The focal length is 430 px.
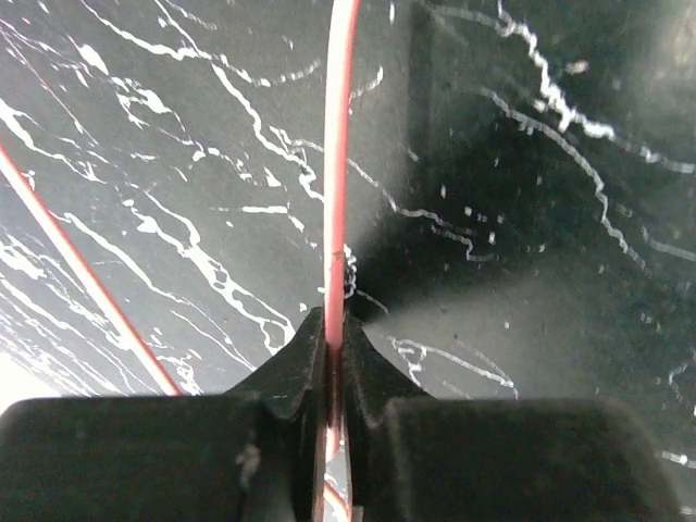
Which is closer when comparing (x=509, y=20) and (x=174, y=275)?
(x=509, y=20)

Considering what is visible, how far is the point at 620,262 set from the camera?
94mm

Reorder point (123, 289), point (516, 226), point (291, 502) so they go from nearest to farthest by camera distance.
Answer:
point (291, 502) → point (516, 226) → point (123, 289)

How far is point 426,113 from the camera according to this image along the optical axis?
9.2 cm

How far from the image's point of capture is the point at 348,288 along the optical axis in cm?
13.9

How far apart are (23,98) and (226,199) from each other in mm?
87

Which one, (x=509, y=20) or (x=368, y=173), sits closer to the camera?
(x=509, y=20)

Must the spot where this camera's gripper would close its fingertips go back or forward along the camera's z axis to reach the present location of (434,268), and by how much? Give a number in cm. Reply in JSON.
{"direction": "back", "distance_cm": 3.1}

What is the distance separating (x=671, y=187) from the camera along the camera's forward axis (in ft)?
0.265

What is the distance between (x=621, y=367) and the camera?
0.112 metres

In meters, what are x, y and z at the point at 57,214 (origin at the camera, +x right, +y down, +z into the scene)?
(-0.131, -0.023, 0.195)

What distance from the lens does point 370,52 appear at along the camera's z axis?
89 mm

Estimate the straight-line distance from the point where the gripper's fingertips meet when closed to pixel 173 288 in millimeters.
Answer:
84

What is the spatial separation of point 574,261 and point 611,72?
4.2cm

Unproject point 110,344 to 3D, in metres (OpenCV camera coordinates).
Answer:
(-0.148, 0.052, 0.274)

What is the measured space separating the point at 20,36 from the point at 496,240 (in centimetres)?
15.6

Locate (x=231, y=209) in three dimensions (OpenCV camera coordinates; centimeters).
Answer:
(-3.6, -1.8, 14.0)

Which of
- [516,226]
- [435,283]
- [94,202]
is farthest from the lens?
[94,202]

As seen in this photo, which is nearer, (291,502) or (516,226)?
(291,502)

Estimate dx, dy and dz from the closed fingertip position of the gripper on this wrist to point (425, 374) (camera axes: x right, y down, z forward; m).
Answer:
(0.032, 0.020, 0.001)

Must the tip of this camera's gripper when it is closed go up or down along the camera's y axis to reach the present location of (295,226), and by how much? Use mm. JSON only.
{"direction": "up", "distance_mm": 30}

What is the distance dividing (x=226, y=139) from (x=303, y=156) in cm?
2.5

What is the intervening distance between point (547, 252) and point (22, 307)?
352 millimetres

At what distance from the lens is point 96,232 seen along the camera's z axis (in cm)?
18.9

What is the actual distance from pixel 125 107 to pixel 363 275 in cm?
9.1

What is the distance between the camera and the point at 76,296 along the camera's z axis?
0.248 m

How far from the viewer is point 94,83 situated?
0.430 feet
